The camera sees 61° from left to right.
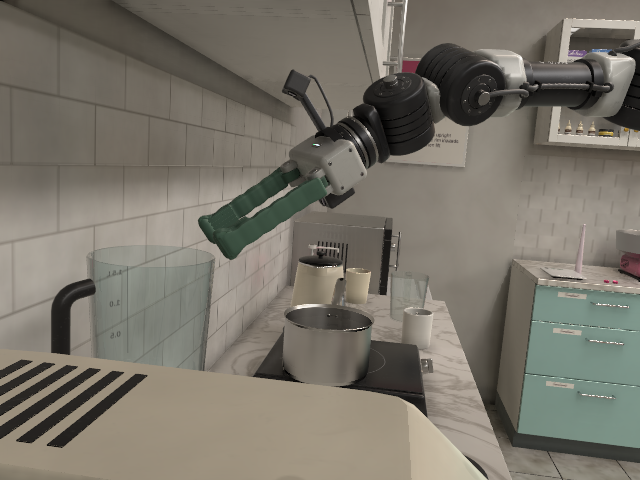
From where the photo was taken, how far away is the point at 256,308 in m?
1.624

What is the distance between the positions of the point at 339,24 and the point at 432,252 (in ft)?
8.484

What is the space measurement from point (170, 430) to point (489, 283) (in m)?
3.137

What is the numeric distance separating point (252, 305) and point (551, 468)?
6.233ft

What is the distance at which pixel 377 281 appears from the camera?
2.121 m

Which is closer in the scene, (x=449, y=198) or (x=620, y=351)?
(x=620, y=351)

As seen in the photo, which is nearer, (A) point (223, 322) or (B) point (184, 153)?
(B) point (184, 153)

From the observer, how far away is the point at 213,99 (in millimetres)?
1091

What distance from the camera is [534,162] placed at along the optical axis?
3070mm

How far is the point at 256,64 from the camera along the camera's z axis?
3.588 feet

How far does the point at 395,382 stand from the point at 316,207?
180.2 cm

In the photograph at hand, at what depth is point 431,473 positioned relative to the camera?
0.780ft

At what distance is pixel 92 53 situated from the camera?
2.143 feet

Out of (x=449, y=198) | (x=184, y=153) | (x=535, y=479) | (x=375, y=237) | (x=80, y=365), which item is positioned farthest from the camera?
(x=449, y=198)

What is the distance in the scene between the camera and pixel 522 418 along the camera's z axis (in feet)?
8.876

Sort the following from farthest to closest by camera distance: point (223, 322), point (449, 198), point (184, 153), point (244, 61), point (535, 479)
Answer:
point (449, 198)
point (535, 479)
point (223, 322)
point (244, 61)
point (184, 153)

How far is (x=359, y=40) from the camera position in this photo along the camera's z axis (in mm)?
821

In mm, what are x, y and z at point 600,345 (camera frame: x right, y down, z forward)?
(1347, 507, 2609)

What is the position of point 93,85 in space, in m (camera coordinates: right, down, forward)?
(-0.276, -0.188, 0.661)

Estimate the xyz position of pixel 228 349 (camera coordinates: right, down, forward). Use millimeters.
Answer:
(-227, 272, 1349)

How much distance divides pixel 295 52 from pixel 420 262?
7.933ft

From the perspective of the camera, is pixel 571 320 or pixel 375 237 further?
pixel 571 320

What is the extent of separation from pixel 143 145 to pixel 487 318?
2789 mm
